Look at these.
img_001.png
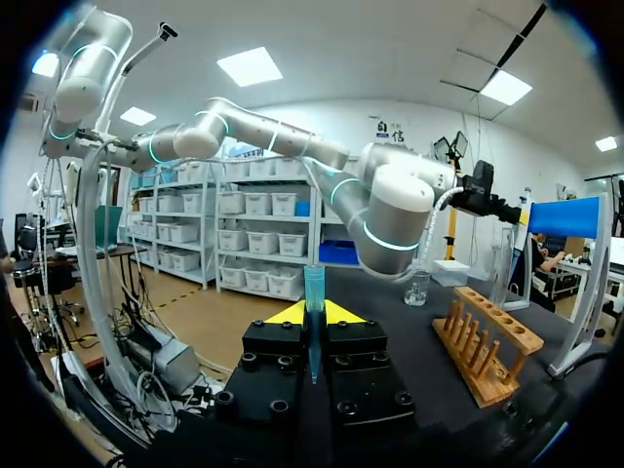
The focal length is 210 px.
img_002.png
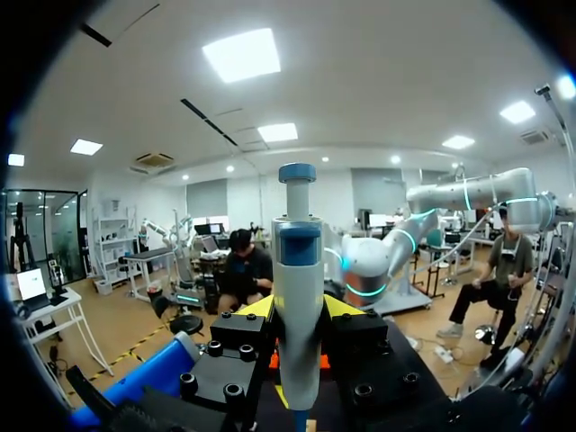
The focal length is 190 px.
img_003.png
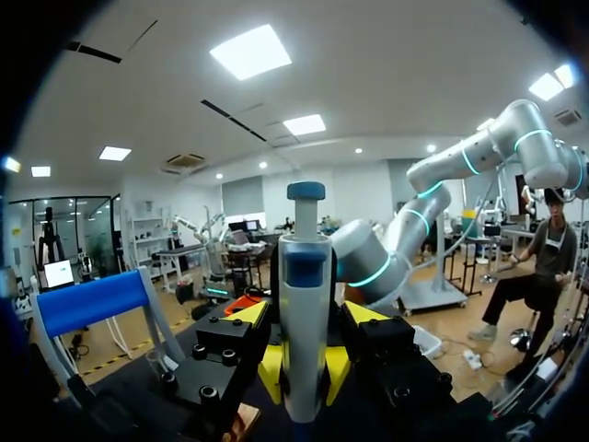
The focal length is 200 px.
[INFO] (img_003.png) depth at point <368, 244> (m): 0.32
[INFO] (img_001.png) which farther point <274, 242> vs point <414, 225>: point <274, 242>
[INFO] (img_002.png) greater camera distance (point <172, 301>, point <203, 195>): point <203, 195>
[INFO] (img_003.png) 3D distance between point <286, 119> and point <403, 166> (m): 3.71
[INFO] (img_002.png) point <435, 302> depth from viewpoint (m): 1.89
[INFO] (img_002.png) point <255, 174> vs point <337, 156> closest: point <337, 156>
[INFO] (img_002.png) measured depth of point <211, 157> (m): 3.68
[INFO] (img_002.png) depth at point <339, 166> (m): 5.08
